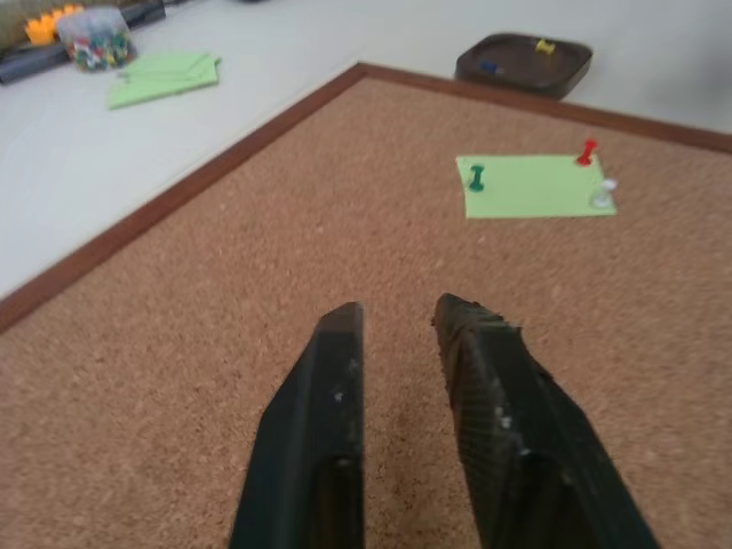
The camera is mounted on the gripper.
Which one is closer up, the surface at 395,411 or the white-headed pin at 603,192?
the surface at 395,411
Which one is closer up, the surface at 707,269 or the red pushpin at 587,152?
the surface at 707,269
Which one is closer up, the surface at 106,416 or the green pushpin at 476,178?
the surface at 106,416
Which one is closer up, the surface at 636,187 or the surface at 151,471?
the surface at 151,471
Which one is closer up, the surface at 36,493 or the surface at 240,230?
the surface at 36,493
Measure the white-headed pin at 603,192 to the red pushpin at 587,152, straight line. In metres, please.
~0.03 m
